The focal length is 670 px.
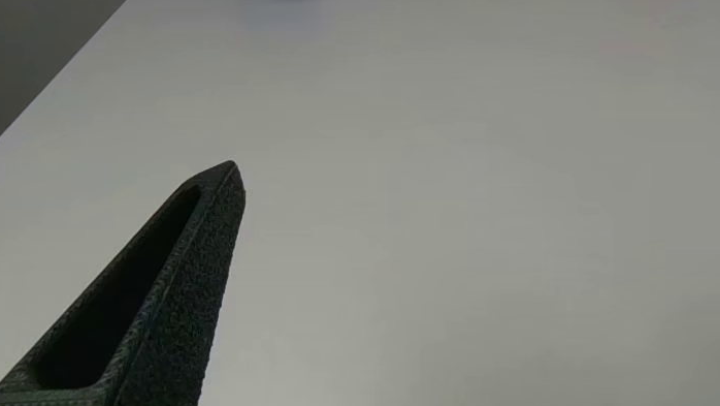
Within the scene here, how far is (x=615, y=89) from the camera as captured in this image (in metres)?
0.36

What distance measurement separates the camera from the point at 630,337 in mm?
239

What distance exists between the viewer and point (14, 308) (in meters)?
0.31

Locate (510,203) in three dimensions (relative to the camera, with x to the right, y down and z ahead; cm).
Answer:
(7.1, 0.0, 30.6)

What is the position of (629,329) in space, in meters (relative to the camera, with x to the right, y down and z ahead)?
(0.103, 0.048, 0.243)

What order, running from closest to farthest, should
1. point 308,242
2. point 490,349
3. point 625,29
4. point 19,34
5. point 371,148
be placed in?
point 490,349 → point 308,242 → point 371,148 → point 625,29 → point 19,34

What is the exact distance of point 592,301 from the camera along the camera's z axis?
0.26 m

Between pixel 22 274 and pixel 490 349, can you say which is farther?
pixel 22 274

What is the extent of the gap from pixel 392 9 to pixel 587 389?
325 millimetres

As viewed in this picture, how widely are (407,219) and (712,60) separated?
21.8cm

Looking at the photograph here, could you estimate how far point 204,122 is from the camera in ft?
1.31

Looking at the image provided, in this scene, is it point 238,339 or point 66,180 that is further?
point 66,180

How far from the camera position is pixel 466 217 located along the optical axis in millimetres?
303

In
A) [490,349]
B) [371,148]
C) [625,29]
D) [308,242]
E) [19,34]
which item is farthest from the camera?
[19,34]

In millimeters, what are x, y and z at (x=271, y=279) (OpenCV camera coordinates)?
(-37, 33, 295)

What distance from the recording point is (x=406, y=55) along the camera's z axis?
1.385 ft

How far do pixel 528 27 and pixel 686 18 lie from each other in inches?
4.11

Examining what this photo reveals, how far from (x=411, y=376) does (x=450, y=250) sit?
6.5 centimetres

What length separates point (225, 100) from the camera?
41.3 cm

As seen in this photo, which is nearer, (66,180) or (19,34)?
(66,180)

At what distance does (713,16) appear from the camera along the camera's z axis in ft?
1.34

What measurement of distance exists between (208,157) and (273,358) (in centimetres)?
14.5

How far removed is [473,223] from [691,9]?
0.822 feet
